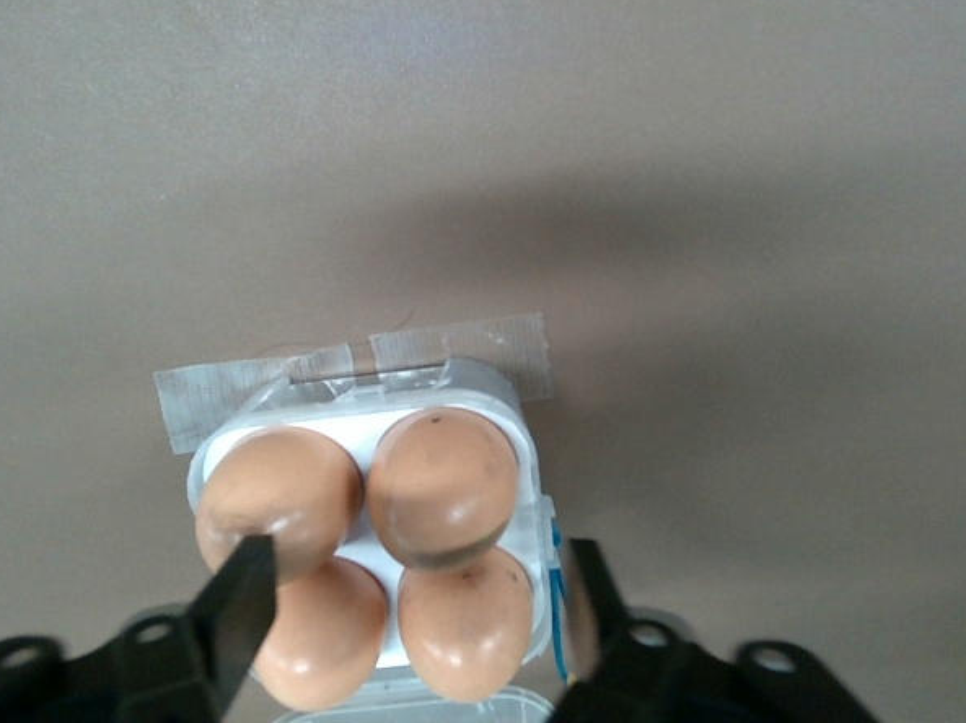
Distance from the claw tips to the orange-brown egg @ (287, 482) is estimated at 42 millimeters.
